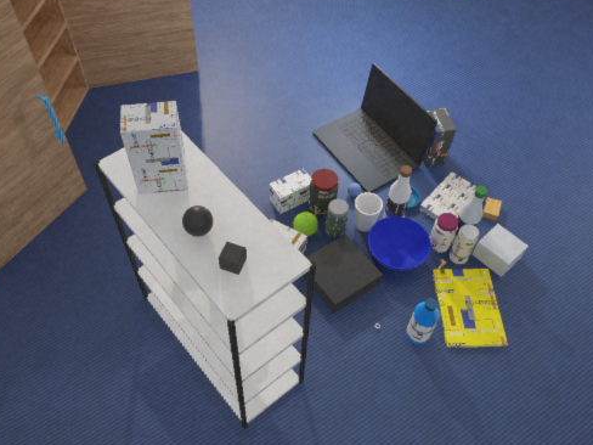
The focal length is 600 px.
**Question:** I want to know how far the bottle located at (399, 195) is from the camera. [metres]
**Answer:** It's about 1.7m away.

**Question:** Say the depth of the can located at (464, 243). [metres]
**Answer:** Roughly 1.7m from the viewpoint.

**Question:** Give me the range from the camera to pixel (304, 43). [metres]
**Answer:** 2.3m, roughly.

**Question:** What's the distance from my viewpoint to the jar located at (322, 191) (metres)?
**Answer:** The depth is 1.7m.

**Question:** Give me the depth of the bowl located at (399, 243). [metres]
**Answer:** I'd say 1.8m.

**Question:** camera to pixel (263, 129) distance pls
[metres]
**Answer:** Estimated at 2.1m.

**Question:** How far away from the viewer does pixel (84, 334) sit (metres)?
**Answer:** Pixel (84, 334) sits about 1.6m away.

